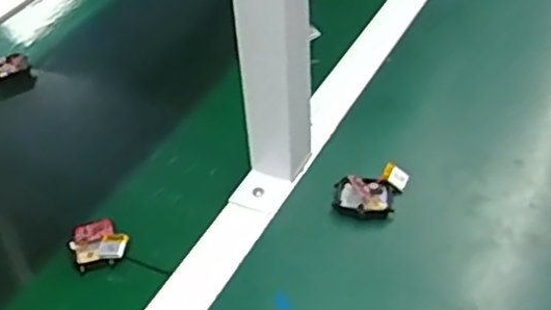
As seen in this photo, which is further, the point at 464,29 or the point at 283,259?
the point at 464,29

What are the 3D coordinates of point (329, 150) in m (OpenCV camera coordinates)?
(0.045, -0.004, 0.581)

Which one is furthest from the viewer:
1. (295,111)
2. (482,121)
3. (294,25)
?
(482,121)

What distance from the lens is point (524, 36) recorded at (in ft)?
2.282

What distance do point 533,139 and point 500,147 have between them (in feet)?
0.096

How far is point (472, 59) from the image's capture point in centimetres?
67.9

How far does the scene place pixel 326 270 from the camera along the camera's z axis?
1.632 ft

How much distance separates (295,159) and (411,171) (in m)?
0.097

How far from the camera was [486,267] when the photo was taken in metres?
0.512

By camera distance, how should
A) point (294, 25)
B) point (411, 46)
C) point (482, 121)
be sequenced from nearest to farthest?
point (294, 25) < point (482, 121) < point (411, 46)

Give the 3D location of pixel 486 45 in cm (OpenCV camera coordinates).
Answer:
(21.0, -10.9, 69.7)

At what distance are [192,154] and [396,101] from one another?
195mm

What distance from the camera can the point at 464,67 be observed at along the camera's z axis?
0.670 m

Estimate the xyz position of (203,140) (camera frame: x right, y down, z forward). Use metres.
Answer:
(-0.066, -0.013, 0.630)

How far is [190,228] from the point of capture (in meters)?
0.547

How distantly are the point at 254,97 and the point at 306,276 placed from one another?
0.143m

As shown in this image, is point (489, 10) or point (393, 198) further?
point (489, 10)

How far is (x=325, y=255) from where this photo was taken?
0.508 m

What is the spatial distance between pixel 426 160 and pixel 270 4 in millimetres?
204

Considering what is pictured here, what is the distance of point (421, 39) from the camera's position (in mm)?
688

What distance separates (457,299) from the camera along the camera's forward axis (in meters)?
0.489

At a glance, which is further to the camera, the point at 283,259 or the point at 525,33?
the point at 525,33

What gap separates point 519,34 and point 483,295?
1.033 ft
